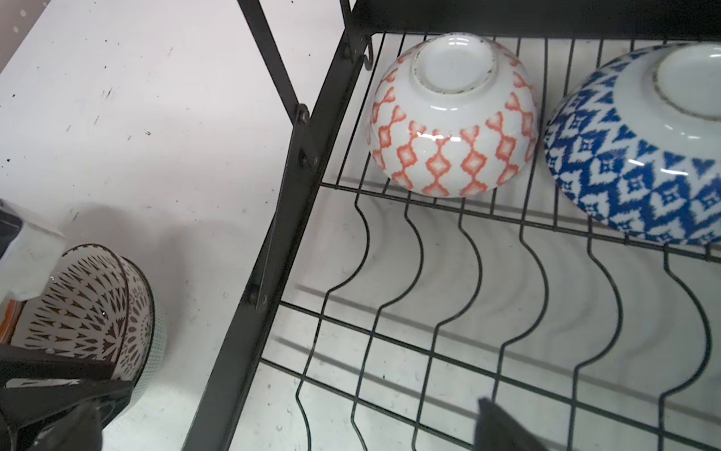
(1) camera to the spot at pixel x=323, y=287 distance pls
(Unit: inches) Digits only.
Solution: 11.1
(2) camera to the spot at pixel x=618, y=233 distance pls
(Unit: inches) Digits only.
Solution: 10.4
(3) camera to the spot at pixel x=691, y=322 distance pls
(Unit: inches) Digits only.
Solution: 9.4
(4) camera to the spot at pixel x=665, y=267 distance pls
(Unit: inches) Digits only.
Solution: 9.7
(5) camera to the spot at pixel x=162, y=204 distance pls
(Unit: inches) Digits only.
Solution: 13.2
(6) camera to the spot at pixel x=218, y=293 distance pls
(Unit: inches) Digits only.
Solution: 11.7
